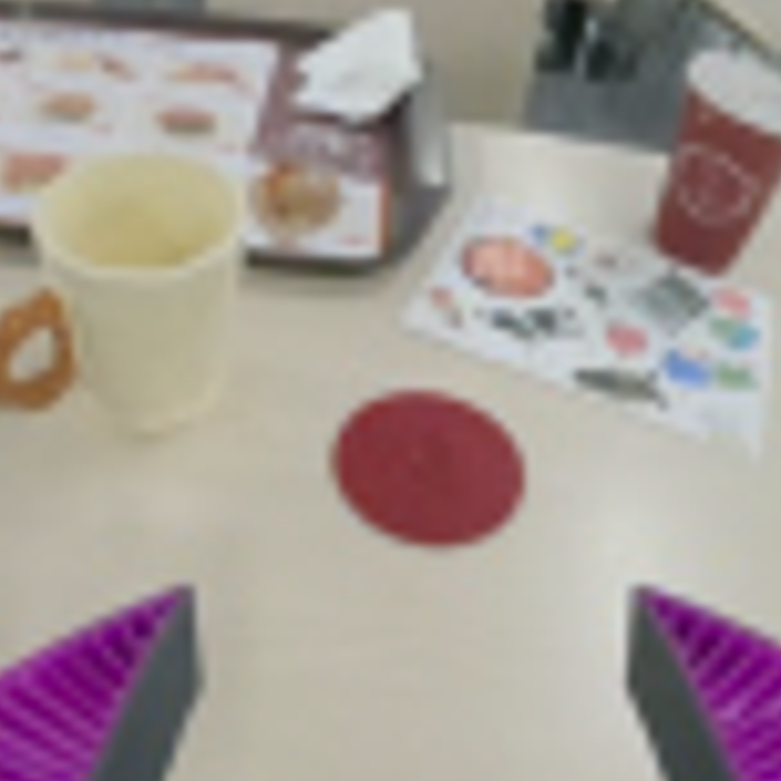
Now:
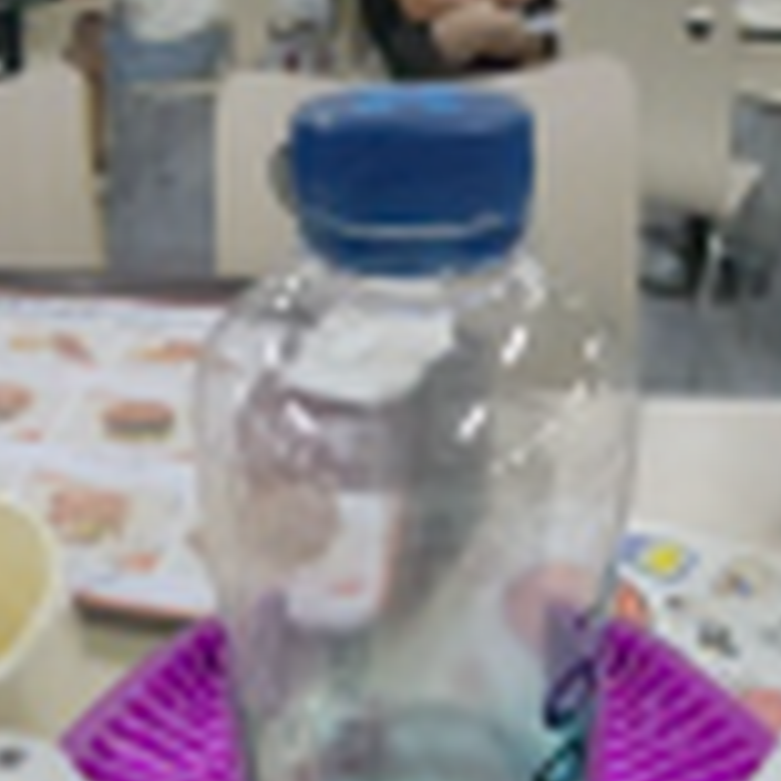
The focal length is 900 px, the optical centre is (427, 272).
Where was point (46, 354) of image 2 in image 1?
[94, 72]
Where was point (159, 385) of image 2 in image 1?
[198, 97]
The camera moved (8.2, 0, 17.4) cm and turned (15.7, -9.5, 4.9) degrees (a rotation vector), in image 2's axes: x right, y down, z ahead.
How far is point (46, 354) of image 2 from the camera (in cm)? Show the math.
Match in image 1: (94, 72)
Lens distortion: too large to triangulate
Estimated depth: about 49.5 cm
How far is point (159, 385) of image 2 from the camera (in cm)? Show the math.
Match in image 1: (198, 97)
Lens distortion: too large to triangulate
Estimated depth: about 46.6 cm
